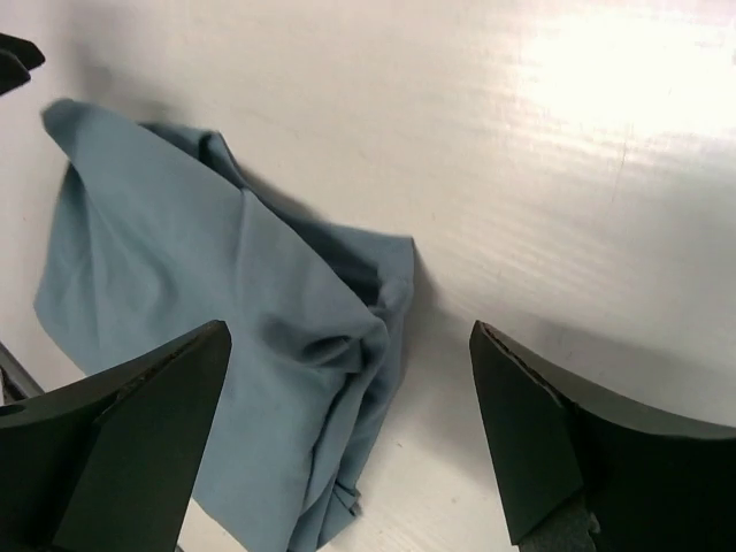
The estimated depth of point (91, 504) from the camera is 0.076 m.
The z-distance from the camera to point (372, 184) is 0.210 m.
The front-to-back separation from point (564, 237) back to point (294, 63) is 0.055 m.
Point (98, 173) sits 0.233 m from the camera.
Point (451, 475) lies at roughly 0.218 m from the camera.
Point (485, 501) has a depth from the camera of 0.209 m.
